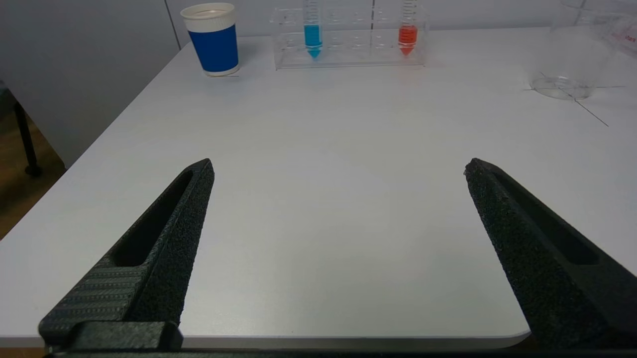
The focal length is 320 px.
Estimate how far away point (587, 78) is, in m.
0.396
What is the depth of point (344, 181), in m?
0.311
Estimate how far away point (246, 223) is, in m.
0.276
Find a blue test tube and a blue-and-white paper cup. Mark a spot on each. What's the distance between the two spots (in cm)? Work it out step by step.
Blue test tube: pixel (312, 29), depth ≈ 49.4 cm
Blue-and-white paper cup: pixel (209, 18), depth ≈ 45.0 cm
Difference across the image ≈ 14.6 cm
Depth difference = 49.4 - 45.0 = 4.4 cm
Distance = sqrt(difference across the image^2 + depth difference^2) = sqrt(14.6^2 + 4.4^2) = 15.2 cm
